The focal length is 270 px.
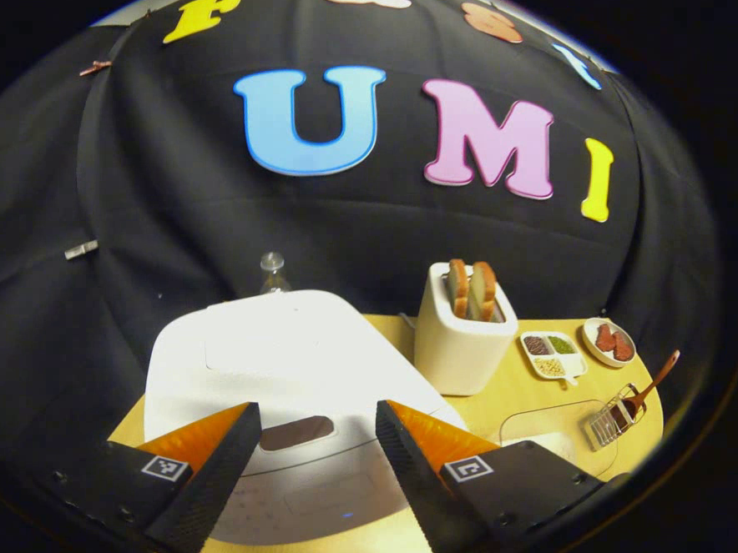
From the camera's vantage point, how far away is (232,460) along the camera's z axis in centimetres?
8.0

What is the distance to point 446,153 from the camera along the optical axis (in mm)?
505

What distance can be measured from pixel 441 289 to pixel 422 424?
0.310m

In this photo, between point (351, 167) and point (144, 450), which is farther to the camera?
point (351, 167)

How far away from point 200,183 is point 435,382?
2.154ft

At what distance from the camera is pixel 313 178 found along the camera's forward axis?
51.5 cm

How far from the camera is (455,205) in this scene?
1.815ft

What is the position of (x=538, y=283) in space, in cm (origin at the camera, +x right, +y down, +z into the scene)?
(47.7, 1.4, 63.2)

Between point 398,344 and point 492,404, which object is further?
point 398,344

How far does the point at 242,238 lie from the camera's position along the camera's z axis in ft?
1.811

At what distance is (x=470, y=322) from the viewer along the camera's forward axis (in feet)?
1.077

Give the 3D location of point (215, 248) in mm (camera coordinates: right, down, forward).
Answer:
(-358, -79, 554)

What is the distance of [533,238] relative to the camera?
0.583 m

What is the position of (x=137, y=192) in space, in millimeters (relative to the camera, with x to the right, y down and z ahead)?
(-576, -264, 460)

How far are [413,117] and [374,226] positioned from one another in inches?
11.57

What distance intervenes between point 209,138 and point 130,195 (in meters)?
0.285

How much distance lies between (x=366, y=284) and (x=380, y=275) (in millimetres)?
38

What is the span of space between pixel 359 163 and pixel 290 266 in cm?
30.2

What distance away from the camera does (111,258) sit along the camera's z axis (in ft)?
1.593

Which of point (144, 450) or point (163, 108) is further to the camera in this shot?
point (163, 108)

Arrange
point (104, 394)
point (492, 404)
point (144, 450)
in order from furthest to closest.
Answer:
point (104, 394), point (492, 404), point (144, 450)

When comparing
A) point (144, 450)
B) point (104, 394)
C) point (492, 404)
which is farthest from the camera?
point (104, 394)

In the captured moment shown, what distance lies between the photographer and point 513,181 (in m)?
0.525
